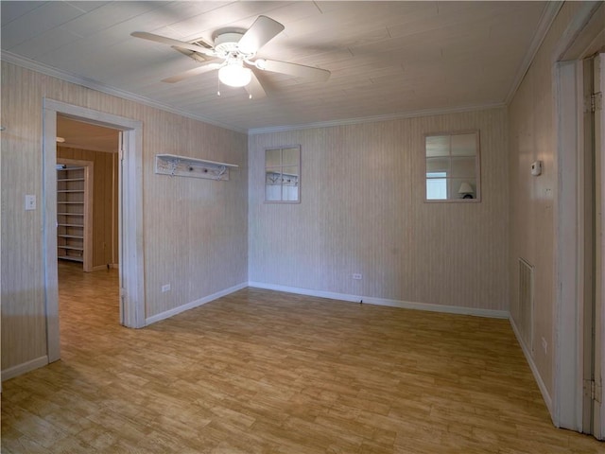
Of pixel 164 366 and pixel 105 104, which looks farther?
pixel 105 104

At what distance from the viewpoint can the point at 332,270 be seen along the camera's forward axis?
476cm

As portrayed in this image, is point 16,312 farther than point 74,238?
No

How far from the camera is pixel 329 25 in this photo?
2100mm

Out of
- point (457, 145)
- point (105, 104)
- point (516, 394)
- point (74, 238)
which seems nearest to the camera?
point (516, 394)

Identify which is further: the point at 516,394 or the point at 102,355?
the point at 102,355

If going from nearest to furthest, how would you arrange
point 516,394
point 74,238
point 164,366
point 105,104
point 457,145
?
point 516,394
point 164,366
point 105,104
point 457,145
point 74,238

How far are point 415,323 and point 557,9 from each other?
3.00m

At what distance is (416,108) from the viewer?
3.94 m

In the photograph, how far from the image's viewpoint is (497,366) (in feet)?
8.77

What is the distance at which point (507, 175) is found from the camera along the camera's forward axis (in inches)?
148

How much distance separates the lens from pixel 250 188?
533 centimetres

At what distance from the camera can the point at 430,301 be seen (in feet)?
13.7

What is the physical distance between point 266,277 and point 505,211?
349cm

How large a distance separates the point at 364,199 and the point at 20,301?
380 centimetres

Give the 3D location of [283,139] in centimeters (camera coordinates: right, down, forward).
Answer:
(-30, -137, 504)

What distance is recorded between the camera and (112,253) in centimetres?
736

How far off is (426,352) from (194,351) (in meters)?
2.16

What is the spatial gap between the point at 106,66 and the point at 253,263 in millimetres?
3406

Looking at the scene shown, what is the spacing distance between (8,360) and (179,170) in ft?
7.99

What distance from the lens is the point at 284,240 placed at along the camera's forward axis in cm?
509

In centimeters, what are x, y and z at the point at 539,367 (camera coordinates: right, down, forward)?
(176, 104, 239)

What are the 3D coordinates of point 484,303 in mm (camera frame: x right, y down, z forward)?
(2216, 927, 3914)
